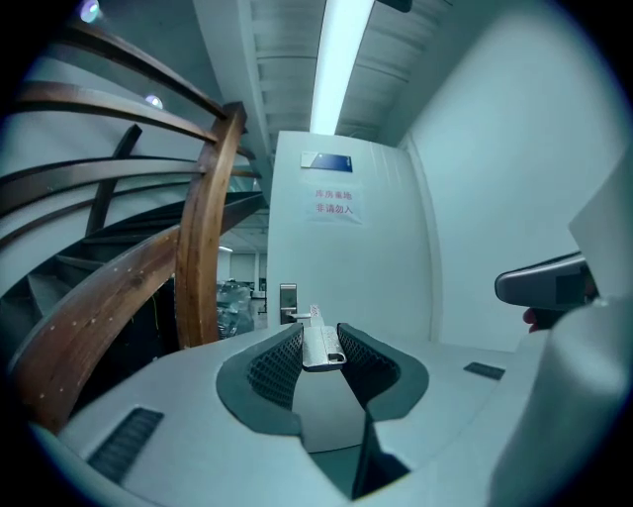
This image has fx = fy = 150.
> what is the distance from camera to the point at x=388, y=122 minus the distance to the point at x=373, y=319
Around 29.9 centimetres.
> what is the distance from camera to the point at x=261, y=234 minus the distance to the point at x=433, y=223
Around 216.4 centimetres.
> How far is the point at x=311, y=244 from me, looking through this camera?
Around 63.3 centimetres.
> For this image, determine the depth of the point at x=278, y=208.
Around 63.5 centimetres.
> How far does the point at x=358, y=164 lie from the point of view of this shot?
Around 72.1 centimetres.
